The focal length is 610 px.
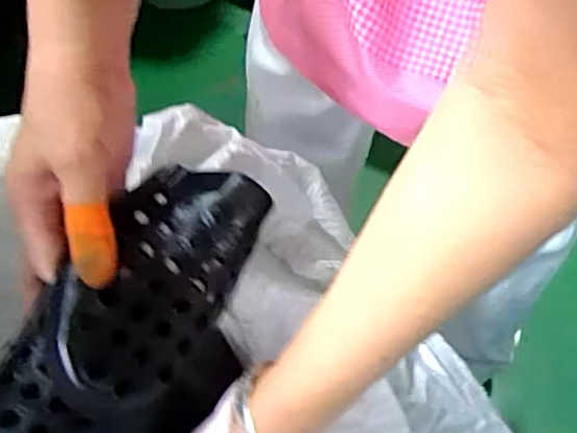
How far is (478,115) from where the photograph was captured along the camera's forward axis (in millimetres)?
227

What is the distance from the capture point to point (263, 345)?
0.412 meters

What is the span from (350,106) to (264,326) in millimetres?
186

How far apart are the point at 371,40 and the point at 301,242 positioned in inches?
7.06

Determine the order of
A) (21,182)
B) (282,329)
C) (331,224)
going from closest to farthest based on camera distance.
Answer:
(21,182) < (282,329) < (331,224)

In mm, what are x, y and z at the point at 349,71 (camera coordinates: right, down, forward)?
(47, -106, 460)

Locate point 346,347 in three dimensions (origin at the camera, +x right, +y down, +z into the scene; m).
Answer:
(0.027, 0.060, 0.275)

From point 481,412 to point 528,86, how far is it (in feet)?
0.972

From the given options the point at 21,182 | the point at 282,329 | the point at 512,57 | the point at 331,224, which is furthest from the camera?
the point at 331,224

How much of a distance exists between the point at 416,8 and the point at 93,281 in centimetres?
28.2

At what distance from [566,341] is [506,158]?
0.790 metres

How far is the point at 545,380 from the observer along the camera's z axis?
0.876 m

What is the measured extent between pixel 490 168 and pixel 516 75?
34 mm

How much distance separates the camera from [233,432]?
1.026ft

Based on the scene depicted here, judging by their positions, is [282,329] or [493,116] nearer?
[493,116]

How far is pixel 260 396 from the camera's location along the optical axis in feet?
1.037

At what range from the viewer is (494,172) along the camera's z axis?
0.219m

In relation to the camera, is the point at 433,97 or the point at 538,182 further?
the point at 433,97

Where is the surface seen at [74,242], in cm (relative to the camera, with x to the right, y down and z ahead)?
(-10.7, 1.4, 31.7)

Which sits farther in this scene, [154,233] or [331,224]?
[331,224]

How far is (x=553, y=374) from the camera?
877 mm

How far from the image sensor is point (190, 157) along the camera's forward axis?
44.3 centimetres

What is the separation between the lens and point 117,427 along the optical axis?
327mm
